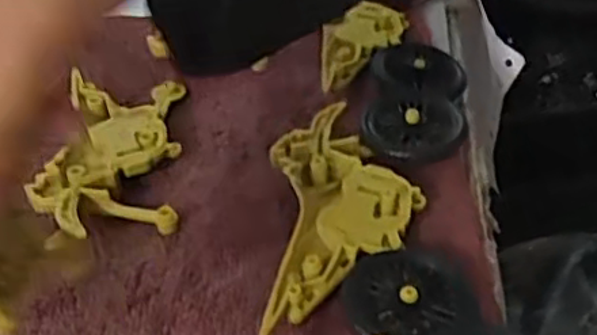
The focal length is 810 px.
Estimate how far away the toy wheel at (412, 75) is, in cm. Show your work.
Opposite edges: (371, 61), (467, 79)
Real size ≈ 4.0 cm
Size in the image = sqrt((467 - 371)^2 + (79 - 61)^2) = 98 px
Distance from the camera = focal length * real size / size in the image = 810 * 4.0 / 98 = 33.1 cm
